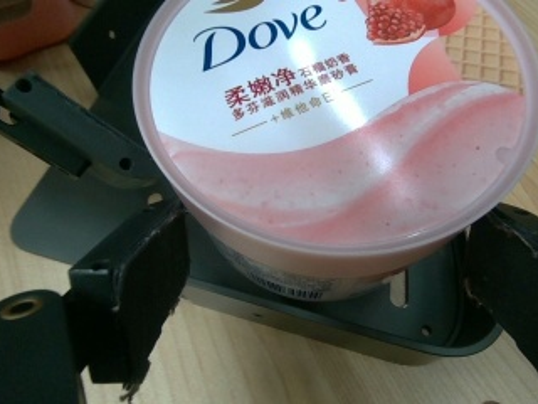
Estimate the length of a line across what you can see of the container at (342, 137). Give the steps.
Real span ≈ 7.8 cm
Edges: (150, 150), (533, 150)
Span in the image = 533 - 150 = 383 px
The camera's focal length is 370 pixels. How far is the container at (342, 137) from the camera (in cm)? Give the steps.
Distance = focal length * real span / span in the image = 370 * 7.8 / 383 = 7.5 cm
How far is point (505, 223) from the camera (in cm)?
8.0
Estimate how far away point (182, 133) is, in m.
0.082
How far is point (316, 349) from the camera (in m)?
0.158
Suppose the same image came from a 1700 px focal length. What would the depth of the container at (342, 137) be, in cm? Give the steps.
Distance = focal length * real span / span in the image = 1700 * 7.8 / 383 = 34.6 cm
